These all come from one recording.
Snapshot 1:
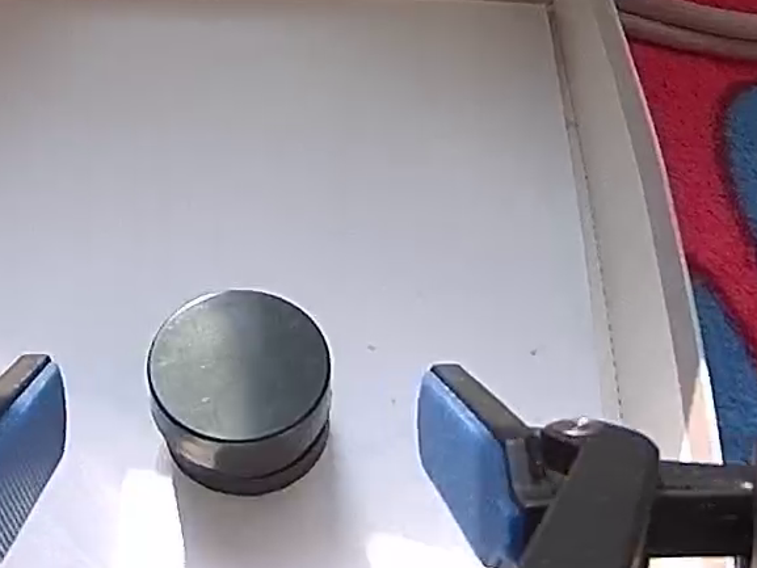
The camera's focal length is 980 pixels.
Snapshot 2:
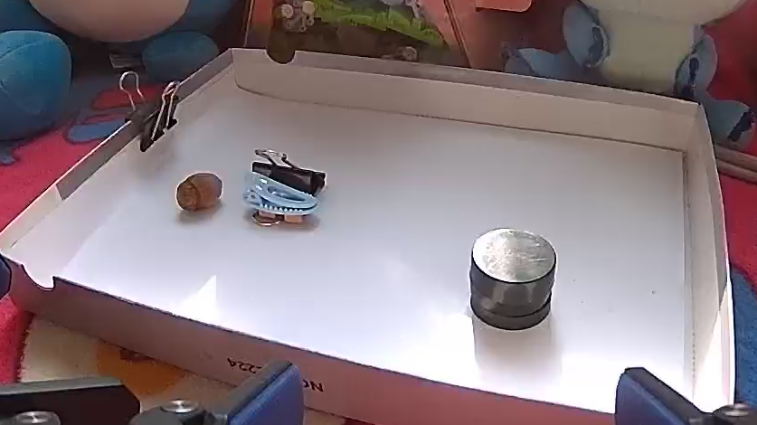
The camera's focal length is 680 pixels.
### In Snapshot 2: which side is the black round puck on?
right

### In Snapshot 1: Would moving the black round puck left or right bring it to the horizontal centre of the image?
right

